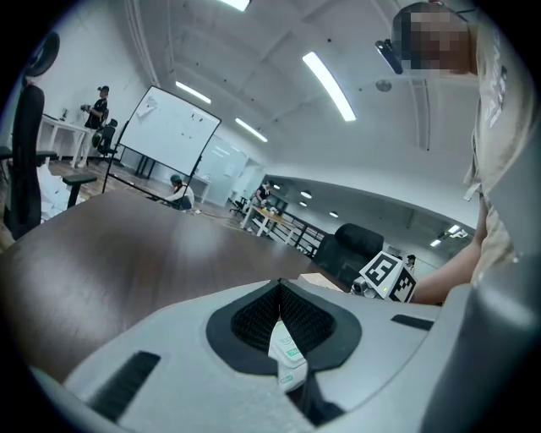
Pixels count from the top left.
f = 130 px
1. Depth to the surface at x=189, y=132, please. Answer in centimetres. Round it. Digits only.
131
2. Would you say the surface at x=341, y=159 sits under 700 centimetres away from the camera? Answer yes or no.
Yes
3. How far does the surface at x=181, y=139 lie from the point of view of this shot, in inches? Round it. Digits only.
51
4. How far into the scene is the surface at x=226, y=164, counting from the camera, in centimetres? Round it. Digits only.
452
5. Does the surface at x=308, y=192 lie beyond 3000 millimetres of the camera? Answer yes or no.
Yes
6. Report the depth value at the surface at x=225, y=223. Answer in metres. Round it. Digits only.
3.16
